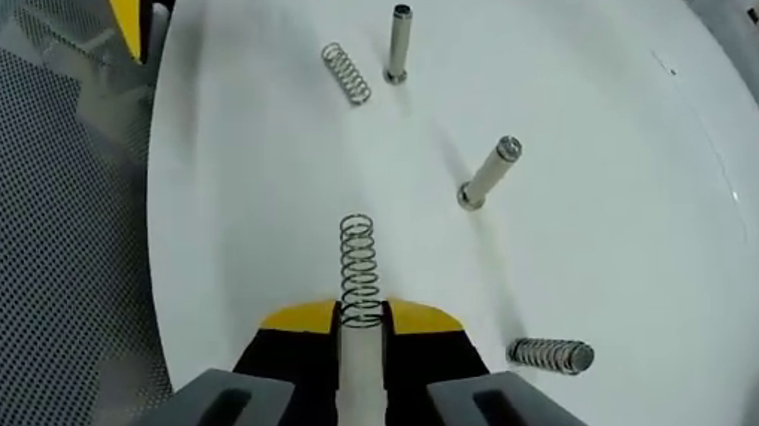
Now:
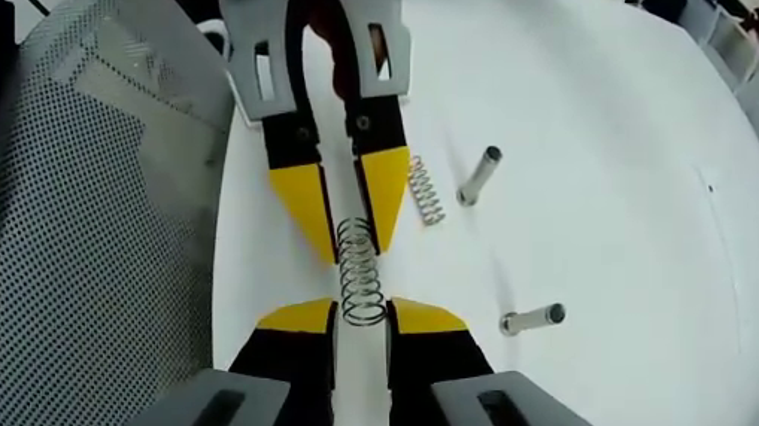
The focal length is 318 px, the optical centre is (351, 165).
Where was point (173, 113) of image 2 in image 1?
[104, 63]
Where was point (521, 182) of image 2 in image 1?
[454, 59]
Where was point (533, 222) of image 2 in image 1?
[475, 93]
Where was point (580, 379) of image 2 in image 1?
[577, 259]
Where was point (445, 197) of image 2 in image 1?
[371, 80]
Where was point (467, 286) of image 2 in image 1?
[410, 161]
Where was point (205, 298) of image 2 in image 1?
[147, 237]
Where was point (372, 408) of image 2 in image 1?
hidden
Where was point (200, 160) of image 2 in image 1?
[133, 103]
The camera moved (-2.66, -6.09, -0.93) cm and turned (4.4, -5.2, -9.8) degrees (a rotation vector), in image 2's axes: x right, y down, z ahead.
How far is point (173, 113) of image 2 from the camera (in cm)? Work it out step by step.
In image 1: (104, 63)
Lens distortion: too large to triangulate
Depth by eye ~ 23.5 cm
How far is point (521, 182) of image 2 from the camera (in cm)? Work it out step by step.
In image 1: (454, 59)
Lens distortion: too large to triangulate
Depth by eye ~ 22.9 cm
